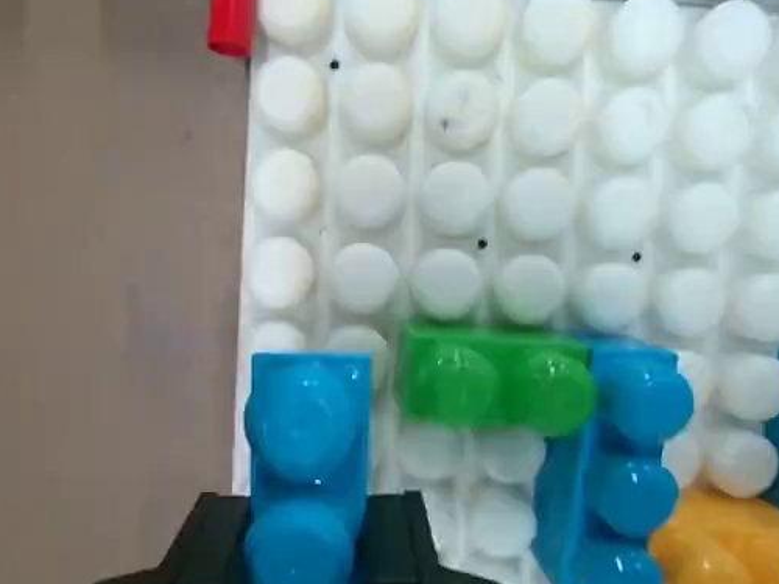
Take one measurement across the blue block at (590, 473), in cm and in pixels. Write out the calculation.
Physical size ≈ 4.8 cm
Edge pixels: (544, 465), (677, 488)
Size in pixels = √((677 - 544)² + (488 - 465)²) = 135 px
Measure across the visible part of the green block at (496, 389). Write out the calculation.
Physical size ≈ 3.3 cm
Edge pixels: (494, 427), (501, 332)
Size in pixels = √((501 - 494)² + (427 - 332)²) = 95 px
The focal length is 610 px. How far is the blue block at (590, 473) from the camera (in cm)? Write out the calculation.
Depth = focal length × physical size / size in pixels = 610 × 4.8 / 135 = 21.7 cm
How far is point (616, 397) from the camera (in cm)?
19.8
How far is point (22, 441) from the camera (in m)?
0.268
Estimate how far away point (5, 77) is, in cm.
24.4
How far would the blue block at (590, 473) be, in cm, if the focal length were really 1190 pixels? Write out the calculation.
Depth = focal length × physical size / size in pixels = 1190 × 4.8 / 135 = 42.3 cm
